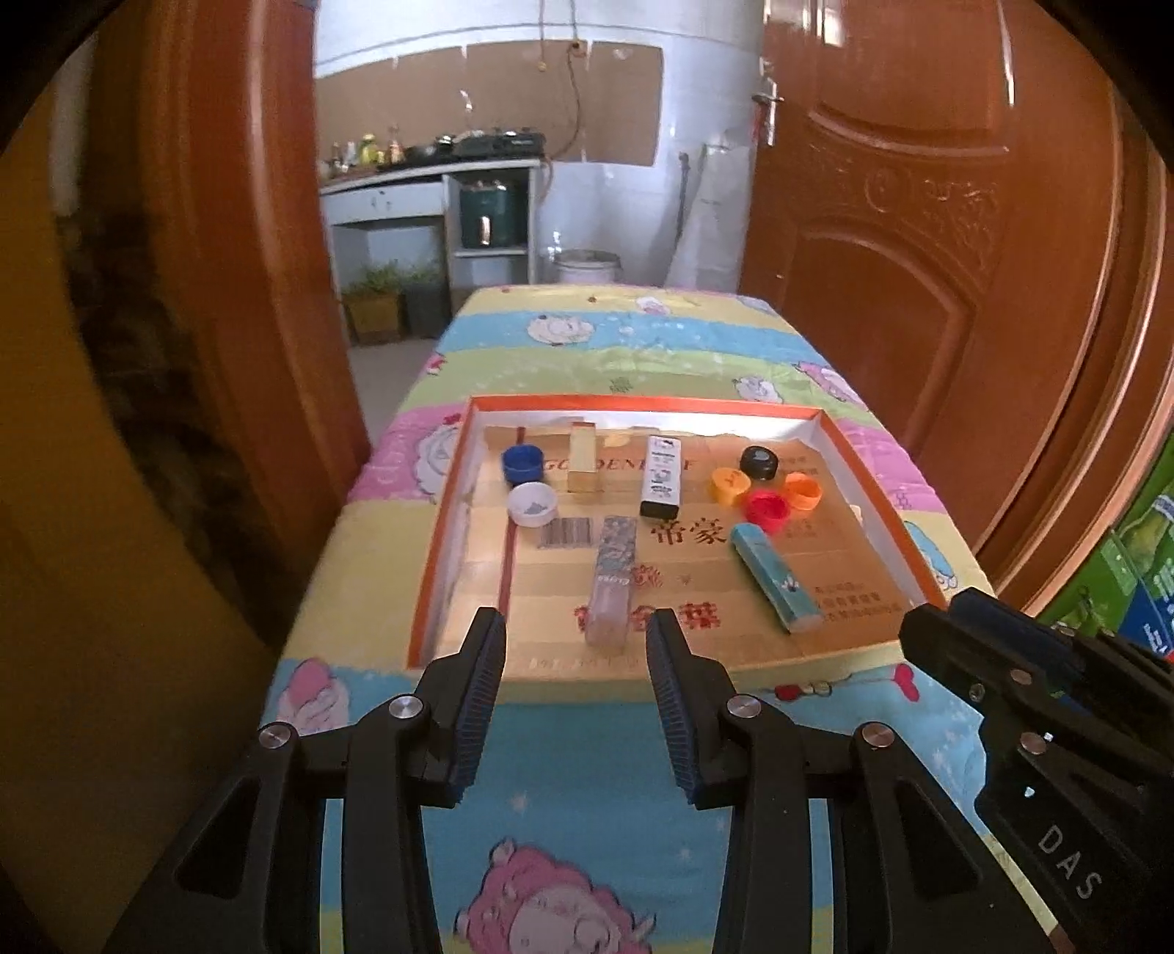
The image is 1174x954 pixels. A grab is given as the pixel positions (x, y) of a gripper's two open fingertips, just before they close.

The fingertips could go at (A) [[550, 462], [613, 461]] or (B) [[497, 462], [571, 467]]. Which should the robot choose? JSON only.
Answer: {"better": "A", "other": "finger_hits_object"}

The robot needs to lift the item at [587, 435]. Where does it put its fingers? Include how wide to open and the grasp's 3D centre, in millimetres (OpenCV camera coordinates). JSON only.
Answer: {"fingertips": [[555, 462], [608, 464]], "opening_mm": 38, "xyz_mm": [3, -28, 326]}

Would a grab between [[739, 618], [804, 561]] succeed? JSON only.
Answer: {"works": true}

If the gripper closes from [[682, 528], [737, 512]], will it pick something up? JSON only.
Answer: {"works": false, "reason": "misses"}

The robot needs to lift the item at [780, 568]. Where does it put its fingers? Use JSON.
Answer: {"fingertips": [[725, 569], [812, 589]]}

